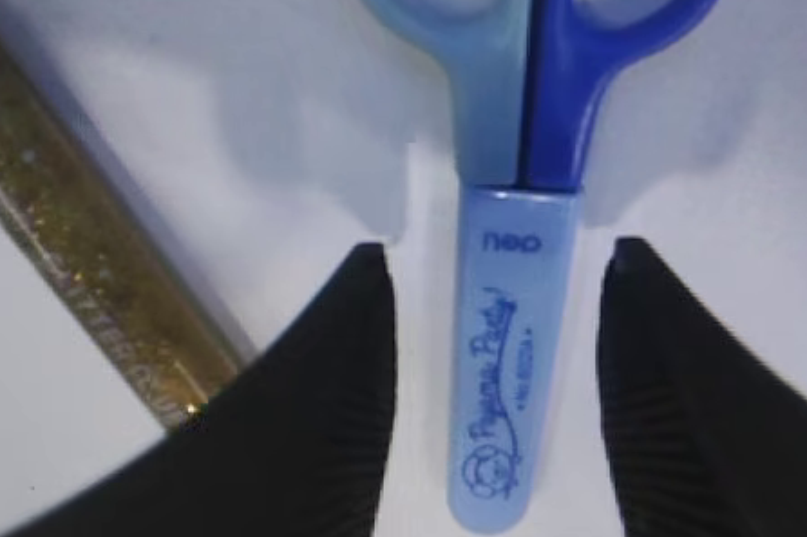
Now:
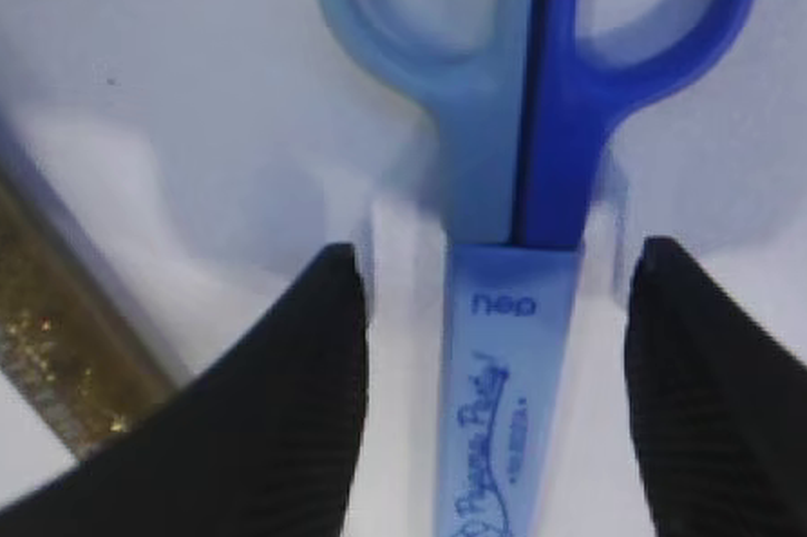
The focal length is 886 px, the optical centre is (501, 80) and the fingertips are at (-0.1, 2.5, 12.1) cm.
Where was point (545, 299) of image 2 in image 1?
[548, 237]
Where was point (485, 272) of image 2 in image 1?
[494, 212]
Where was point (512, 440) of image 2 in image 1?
[520, 368]
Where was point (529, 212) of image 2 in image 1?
[534, 157]
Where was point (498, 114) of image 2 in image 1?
[505, 69]
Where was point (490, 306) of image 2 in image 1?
[498, 243]
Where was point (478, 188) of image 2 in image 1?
[487, 135]
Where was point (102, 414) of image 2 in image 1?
[150, 340]
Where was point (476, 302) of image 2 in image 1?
[486, 240]
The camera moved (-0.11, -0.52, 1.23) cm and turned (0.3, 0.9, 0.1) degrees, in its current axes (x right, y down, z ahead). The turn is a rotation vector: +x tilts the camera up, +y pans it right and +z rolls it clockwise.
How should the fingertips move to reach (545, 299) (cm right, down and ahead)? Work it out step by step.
Same point in image 1: (548, 237)
Lens distortion: small
With the camera's turn undone = (548, 237) rotated by (-0.3, -0.9, -0.1) degrees = (534, 242)
Shift in y = 242 - 299 = -57 px
Pixels from centre = 242 - 80 = 162 px
Depth = (focal length * move down - pixels from centre * move ahead) / shift = (886 * (-0.52) - 162 * 1.23) / (-57) = (-460.72 - 199.26) / (-57) = -659.98 / (-57) = 11.6 cm
Right of the camera = (x - centre x) * depth / focal length = (545 - 501) * 11.6 / 886 = 0.6 cm
Down from the camera = (y - centre y) * depth / focal length = (299 - 80) * 11.6 / 886 = 2.9 cm
Offset = (right, down, depth) - fingertips = (0.6, 2.9, 11.6) - (-0.1, 2.5, 12.1) = (0.7, 0.4, -0.5) cm
Would closing now pinch that exact spot? yes
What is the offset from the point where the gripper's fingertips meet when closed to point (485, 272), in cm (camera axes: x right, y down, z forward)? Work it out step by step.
Same point in image 1: (494, 212)
Lens distortion: small
With the camera's turn undone = (494, 212) rotated by (-0.3, -0.9, -0.1) degrees = (480, 217)
Shift in y = 217 - 272 = -55 px
Pixels from centre = 217 - 80 = 137 px
Depth = (focal length * move down - pixels from centre * move ahead) / shift = (886 * (-0.52) - 137 * 1.23) / (-55) = (-460.72 - 168.51) / (-55) = -629.23 / (-55) = 11.4 cm
Right of the camera = (x - centre x) * depth / focal length = (485 - 501) * 11.4 / 886 = -0.2 cm
Down from the camera = (y - centre y) * depth / focal length = (272 - 80) * 11.4 / 886 = 2.5 cm
Offset = (right, down, depth) - fingertips = (-0.2, 2.5, 11.4) - (-0.1, 2.5, 12.1) = (-0.1, 0.0, -0.7) cm
Would closing now pinch that exact spot? yes
